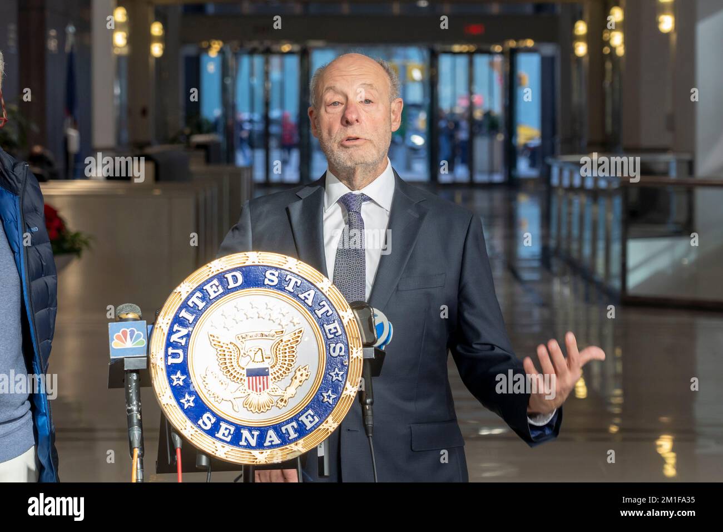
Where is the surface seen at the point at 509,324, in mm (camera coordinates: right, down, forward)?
(1103, 434, 7820)

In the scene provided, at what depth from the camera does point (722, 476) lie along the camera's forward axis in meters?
4.24

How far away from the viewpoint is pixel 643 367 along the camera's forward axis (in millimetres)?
6289

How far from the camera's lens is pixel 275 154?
23672mm

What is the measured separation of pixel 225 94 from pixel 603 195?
1531 cm

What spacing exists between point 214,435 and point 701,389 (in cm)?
481

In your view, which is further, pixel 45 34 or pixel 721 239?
pixel 45 34

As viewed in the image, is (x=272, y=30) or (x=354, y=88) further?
(x=272, y=30)

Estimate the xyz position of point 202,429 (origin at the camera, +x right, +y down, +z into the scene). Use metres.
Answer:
(-0.21, 0.22, 1.40)

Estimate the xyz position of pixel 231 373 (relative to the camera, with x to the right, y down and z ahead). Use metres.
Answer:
(-0.18, 0.14, 1.41)

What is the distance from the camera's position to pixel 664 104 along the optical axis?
51.5 feet

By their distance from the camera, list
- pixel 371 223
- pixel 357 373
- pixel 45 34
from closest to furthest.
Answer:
pixel 357 373
pixel 371 223
pixel 45 34

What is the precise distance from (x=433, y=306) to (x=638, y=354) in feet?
17.1

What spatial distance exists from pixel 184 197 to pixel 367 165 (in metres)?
6.93

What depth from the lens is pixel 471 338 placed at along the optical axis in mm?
1732

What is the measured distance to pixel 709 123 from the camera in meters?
11.4

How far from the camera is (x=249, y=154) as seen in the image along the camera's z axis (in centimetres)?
2361

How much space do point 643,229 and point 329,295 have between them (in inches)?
296

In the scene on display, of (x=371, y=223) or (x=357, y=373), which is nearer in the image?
(x=357, y=373)

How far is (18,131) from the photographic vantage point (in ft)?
38.3

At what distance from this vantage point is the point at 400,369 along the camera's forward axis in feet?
5.45

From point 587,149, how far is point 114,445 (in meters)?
16.7

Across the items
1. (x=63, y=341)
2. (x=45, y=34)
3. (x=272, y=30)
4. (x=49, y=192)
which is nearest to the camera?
(x=63, y=341)
